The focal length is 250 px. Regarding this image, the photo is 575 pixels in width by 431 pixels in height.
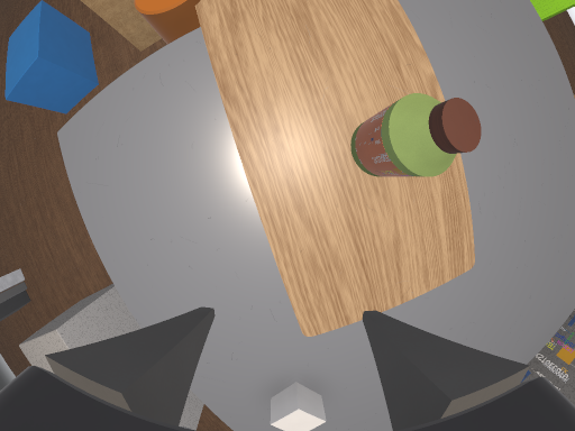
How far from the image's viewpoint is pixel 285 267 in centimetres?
23.8

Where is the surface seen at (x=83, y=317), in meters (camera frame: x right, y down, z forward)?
(-0.793, 0.395, 0.666)

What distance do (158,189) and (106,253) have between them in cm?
10.9

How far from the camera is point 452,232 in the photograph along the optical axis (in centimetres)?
23.9

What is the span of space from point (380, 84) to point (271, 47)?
0.380 feet

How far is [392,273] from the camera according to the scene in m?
0.24

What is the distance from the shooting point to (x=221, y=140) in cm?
21.8

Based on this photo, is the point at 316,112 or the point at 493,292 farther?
the point at 493,292

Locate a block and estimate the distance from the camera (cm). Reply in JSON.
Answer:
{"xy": [297, 409], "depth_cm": 21.7}

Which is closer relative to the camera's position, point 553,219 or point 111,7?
point 553,219

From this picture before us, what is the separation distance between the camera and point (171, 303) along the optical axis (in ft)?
0.79

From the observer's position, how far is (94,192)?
0.721ft

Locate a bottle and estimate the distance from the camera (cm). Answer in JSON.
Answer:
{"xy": [416, 137], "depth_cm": 12.3}

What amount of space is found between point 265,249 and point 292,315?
7.9 centimetres

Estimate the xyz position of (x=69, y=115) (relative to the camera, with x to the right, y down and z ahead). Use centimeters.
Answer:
(-127.0, -58.4, 94.2)

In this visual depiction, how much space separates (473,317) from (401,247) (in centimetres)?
18.5

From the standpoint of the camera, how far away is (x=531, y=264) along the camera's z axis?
0.26 m

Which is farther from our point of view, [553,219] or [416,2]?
[553,219]

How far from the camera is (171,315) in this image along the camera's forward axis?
24.4 cm
